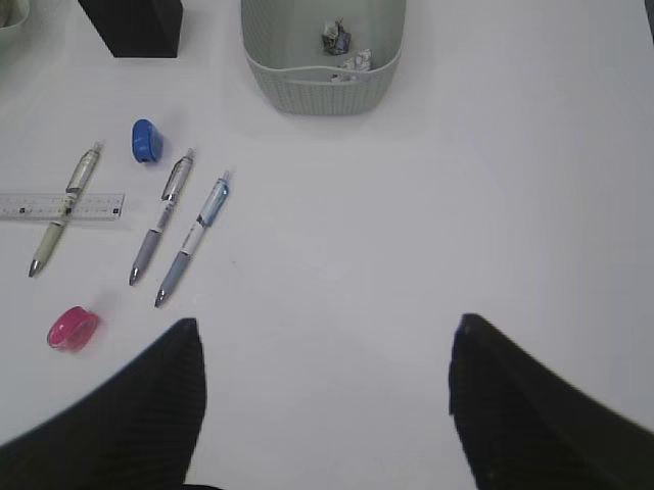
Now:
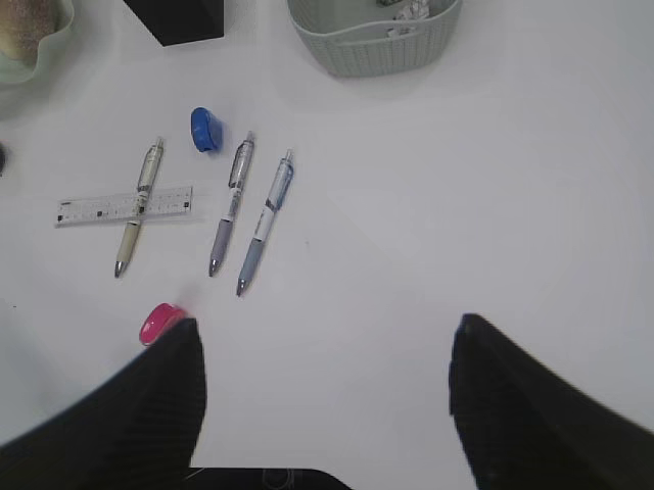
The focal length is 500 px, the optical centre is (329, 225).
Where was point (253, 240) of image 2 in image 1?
[180, 253]
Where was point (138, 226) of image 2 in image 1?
[62, 227]
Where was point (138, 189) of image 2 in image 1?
[67, 190]
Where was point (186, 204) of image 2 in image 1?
[115, 211]
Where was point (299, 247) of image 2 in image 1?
[225, 265]
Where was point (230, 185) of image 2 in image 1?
[163, 197]
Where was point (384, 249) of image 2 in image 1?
[307, 275]
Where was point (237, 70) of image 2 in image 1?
[186, 91]
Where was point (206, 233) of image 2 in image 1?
[133, 241]
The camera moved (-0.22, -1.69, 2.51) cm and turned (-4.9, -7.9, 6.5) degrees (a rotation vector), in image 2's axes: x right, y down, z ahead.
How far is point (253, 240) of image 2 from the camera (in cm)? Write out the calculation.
Same point in image 1: (180, 253)
Lens distortion: small
Without the rotation = (180, 253) rotated by (4.9, 7.9, -6.5) degrees = (254, 222)
Disparity in y = 222 - 240 = -18 px
Pixels from centre = 222 - 225 = -3 px
Depth = (focal length × move down - pixels from centre × move ahead) / disparity = (500 × (-1.69) - (-3) × 2.51) / (-18) = (-845 - (-7.53)) / (-18) = -837.47 / (-18) = 46.5 cm
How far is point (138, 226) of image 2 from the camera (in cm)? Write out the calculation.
Same point in image 1: (62, 227)
Lens distortion: small
Without the rotation = (62, 227) rotated by (4.9, 7.9, -6.5) degrees = (144, 210)
Disparity in y = 210 - 226 = -16 px
Pixels from centre = 210 - 225 = -15 px
Depth = (focal length × move down - pixels from centre × move ahead) / disparity = (500 × (-1.69) - (-15) × 2.51) / (-16) = (-845 - (-37.65)) / (-16) = -807.35 / (-16) = 50.5 cm
